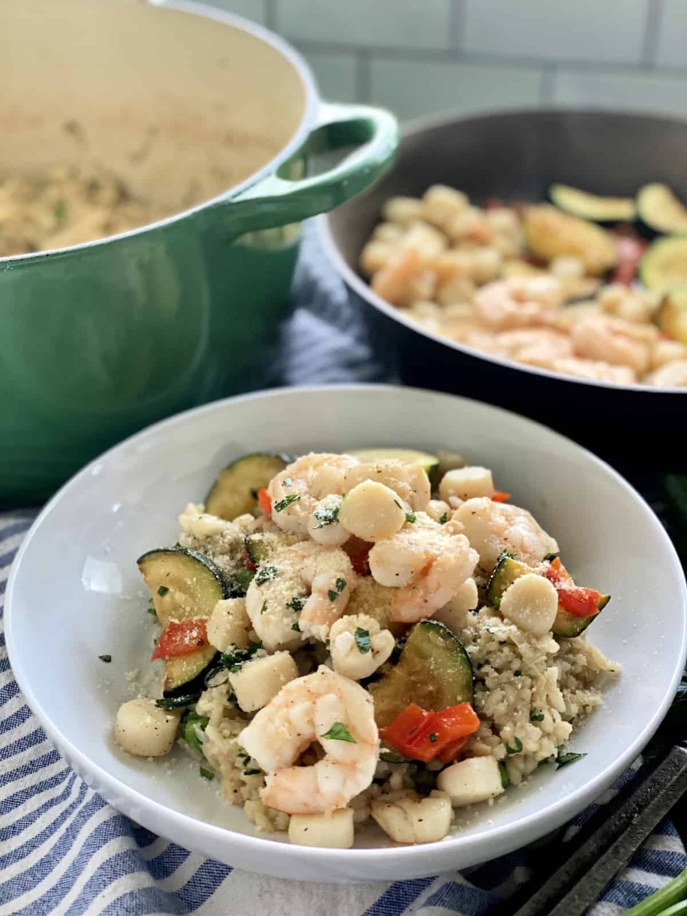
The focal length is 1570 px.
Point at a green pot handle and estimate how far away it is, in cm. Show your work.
Pixel: (325, 184)
Opposite edges: (228, 232), (395, 118)
Size in the image = √((395 − 228)² + (232 − 118)²) = 202 px
Actual size ≈ 8.2 cm
Distance = focal length × actual size / size in the image = 1570 × 8.2 / 202 = 63.7 cm
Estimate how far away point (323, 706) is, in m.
0.50
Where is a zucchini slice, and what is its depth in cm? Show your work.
Pixel: (183, 602)
Opposite edges: (178, 547), (187, 688)
Size in the image = √((187 − 178)² + (688 − 547)²) = 141 px
Actual size ≈ 5.1 cm
Distance = focal length × actual size / size in the image = 1570 × 5.1 / 141 = 56.8 cm
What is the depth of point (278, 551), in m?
0.56
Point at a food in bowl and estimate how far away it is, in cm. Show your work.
Pixel: (364, 643)
Opposite edges: (158, 639), (616, 665)
Size in the image = √((616 − 158)² + (665 − 639)²) = 459 px
Actual size ≈ 15.6 cm
Distance = focal length × actual size / size in the image = 1570 × 15.6 / 459 = 53.4 cm
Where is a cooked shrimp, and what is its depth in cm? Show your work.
Pixel: (307, 726)
Opposite edges: (287, 813), (342, 677)
Size in the image = √((342 − 287)² + (813 − 677)²) = 147 px
Actual size ≈ 4.6 cm
Distance = focal length × actual size / size in the image = 1570 × 4.6 / 147 = 49.1 cm
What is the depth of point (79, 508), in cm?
61.7
